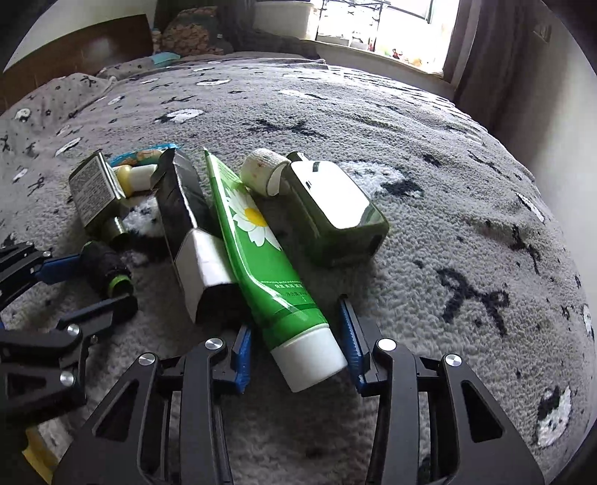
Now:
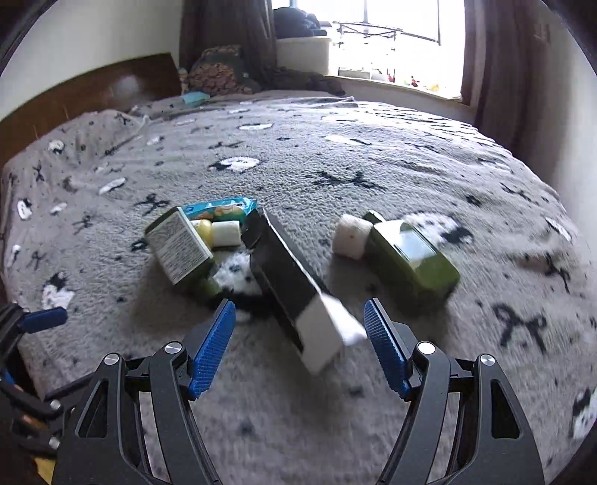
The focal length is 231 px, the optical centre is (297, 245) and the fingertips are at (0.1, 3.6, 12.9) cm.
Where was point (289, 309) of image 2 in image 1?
[171, 248]
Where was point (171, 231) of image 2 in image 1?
[88, 175]
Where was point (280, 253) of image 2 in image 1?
[174, 189]
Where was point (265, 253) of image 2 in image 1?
[166, 192]
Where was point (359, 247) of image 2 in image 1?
[266, 183]
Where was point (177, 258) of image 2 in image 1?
[89, 201]
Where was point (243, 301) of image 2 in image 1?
[143, 242]
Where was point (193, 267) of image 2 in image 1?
[101, 208]
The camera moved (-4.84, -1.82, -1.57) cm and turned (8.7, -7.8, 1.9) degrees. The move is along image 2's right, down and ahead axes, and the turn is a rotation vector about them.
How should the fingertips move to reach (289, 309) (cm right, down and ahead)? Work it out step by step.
Match in image 1: (171, 248)
Lens distortion: too large to triangulate
Depth ≈ 13.7 cm
Right of the camera = (x - centre x) * depth / focal length = (289 - 297) * 13.7 / 231 = -0.5 cm
Down from the camera = (y - centre y) * depth / focal length = (309 - 245) * 13.7 / 231 = 3.8 cm
Offset = (right, down, depth) - fingertips = (-0.5, 3.8, 13.7) - (0.1, 3.6, 12.9) = (-0.6, 0.2, 0.8) cm
Is that point where the fingertips would close? maybe
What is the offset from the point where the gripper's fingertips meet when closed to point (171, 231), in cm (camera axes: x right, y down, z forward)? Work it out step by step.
Match in image 1: (88, 175)
Lens distortion: too large to triangulate
Depth ≈ 16.0 cm
Right of the camera ≈ -9.8 cm
Down from the camera ≈ -1.1 cm
Offset = (right, down, depth) - fingertips = (-9.8, -1.1, 16.0) - (0.1, 3.6, 12.9) = (-9.9, -4.7, 3.1) cm
Is that point where the fingertips would close? no
